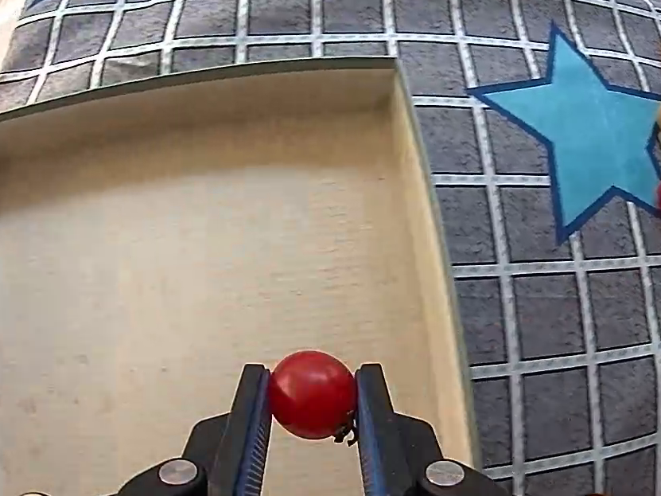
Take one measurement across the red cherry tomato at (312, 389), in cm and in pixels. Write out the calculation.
True span ≈ 2.1 cm
Edges: (312, 350), (312, 438)
Span in pixels = 438 − 350 = 88 px
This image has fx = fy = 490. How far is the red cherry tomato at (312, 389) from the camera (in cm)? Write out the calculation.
Distance = focal length × true span / span in pixels = 490 × 2.1 / 88 = 11.7 cm
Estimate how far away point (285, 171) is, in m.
0.218
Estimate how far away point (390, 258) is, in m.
0.206
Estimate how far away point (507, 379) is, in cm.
19.1
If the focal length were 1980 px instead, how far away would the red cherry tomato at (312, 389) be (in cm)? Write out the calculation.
Distance = focal length × true span / span in pixels = 1980 × 2.1 / 88 = 47.2 cm
